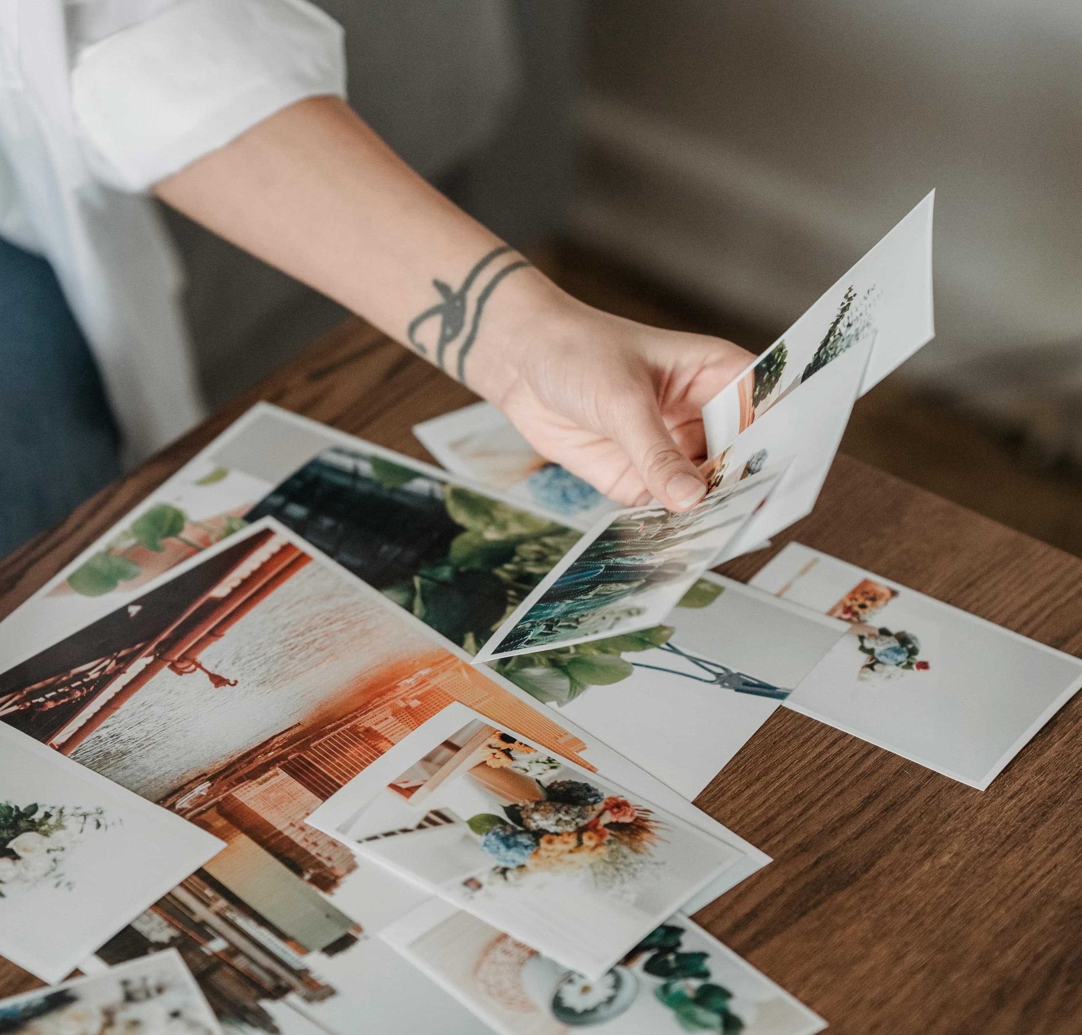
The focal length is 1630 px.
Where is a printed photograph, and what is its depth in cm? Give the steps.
Location: (527, 841)
Opposite edges: (355, 780), (693, 893)
Apparent size = sqrt((693 - 355)^2 + (893 - 780)^2) = 356 px
Actual size: about 12.5 cm
Distance = focal length * actual size / apparent size = 1630 * 12.5 / 356 = 57.2 cm
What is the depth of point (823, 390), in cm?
61.3
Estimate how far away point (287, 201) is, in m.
0.73
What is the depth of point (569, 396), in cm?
67.8
